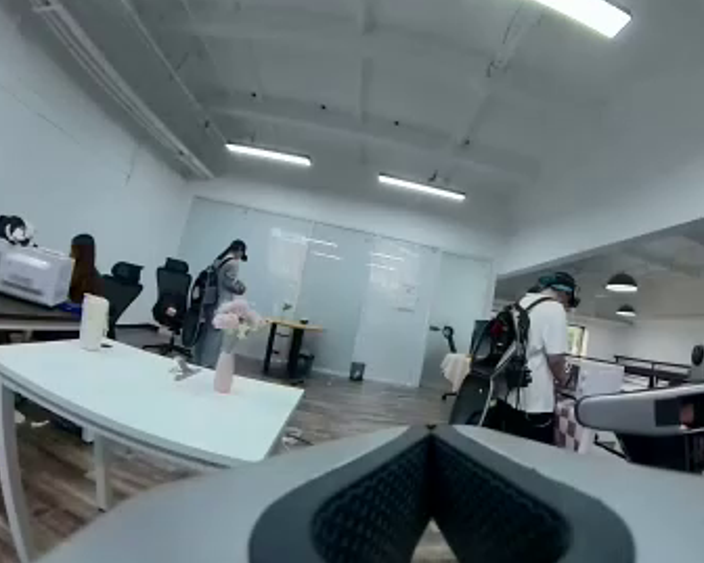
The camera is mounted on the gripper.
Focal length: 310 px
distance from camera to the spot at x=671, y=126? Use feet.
approx. 5.4ft
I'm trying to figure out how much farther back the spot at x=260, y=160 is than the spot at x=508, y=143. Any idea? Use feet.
approx. 5.5ft
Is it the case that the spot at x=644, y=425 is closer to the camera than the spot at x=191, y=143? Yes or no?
yes
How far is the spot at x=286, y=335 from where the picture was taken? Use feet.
approx. 16.4ft
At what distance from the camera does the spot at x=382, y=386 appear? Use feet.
approx. 15.7ft
